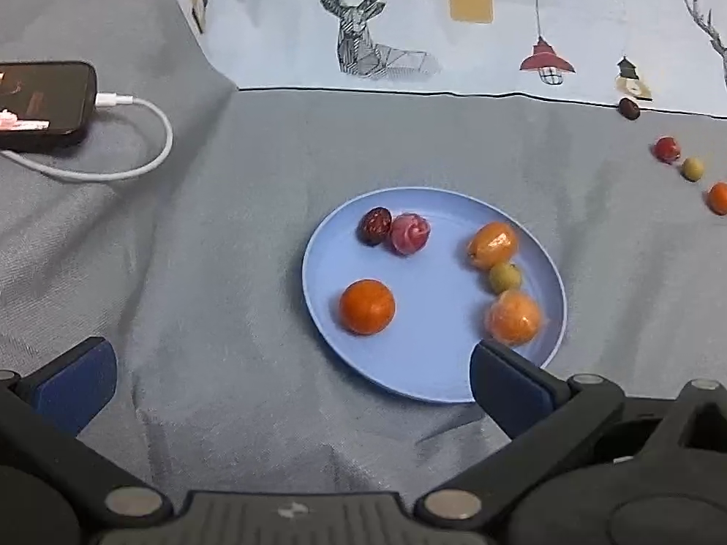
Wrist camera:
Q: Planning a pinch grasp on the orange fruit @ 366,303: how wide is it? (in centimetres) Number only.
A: 3.9
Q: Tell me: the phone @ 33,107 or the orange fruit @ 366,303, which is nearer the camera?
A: phone
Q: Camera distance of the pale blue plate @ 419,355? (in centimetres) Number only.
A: 36.7
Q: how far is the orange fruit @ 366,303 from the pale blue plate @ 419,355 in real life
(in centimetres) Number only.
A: 5.5
